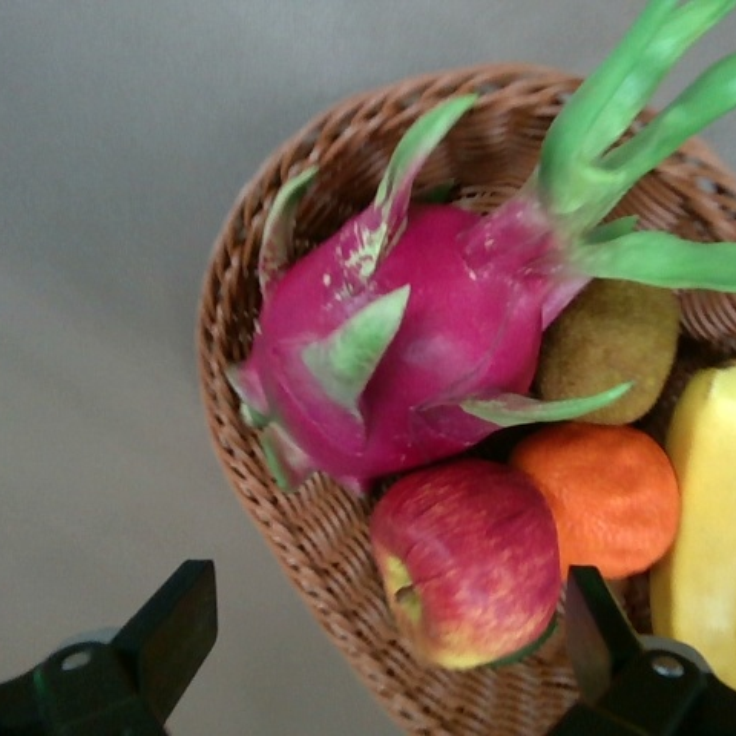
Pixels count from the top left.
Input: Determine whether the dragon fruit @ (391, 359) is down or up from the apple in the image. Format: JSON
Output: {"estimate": "up"}
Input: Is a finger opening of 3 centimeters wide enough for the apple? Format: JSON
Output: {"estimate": false}
